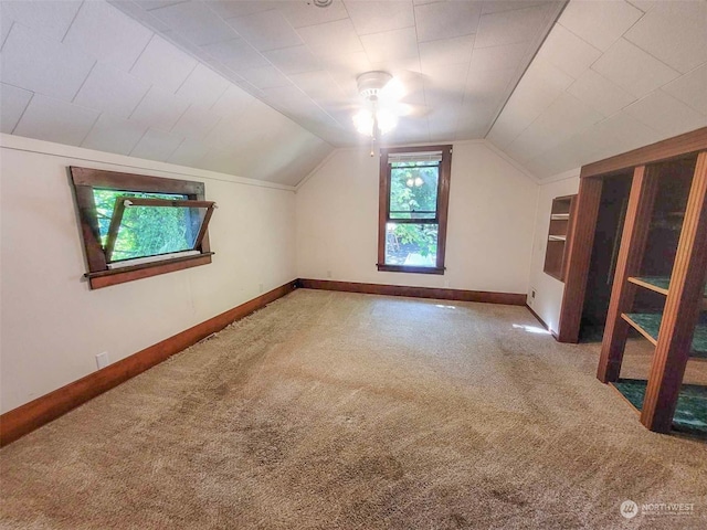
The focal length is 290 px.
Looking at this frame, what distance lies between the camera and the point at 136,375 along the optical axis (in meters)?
2.45

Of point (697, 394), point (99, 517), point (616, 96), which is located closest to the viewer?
point (99, 517)

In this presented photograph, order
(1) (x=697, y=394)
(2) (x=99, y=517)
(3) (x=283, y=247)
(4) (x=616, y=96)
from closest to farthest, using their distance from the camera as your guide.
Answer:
1. (2) (x=99, y=517)
2. (4) (x=616, y=96)
3. (1) (x=697, y=394)
4. (3) (x=283, y=247)

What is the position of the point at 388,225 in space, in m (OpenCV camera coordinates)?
(0.57, -0.64, 4.67)

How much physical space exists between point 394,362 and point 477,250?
8.28 feet

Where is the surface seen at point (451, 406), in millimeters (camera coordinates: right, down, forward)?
(705, 1024, 2061)

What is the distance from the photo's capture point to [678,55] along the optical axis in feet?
4.16

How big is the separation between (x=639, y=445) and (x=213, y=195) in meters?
4.11

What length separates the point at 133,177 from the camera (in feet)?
7.77

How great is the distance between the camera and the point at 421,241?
4613 mm

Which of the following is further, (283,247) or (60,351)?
(283,247)

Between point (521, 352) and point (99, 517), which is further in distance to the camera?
point (521, 352)

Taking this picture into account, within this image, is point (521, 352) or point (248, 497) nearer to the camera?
point (248, 497)

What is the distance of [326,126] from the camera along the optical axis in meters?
3.44

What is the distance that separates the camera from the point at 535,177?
3965 millimetres

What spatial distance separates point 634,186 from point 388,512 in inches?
107

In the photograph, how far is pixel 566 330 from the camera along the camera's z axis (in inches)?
120

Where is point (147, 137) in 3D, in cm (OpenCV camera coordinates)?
(-164, -102, 228)

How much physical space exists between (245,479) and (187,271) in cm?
217

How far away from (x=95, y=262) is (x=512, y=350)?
3.73m

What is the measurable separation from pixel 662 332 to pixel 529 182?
9.16 ft

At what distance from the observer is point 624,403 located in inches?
82.1

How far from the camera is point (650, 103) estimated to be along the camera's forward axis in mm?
1598
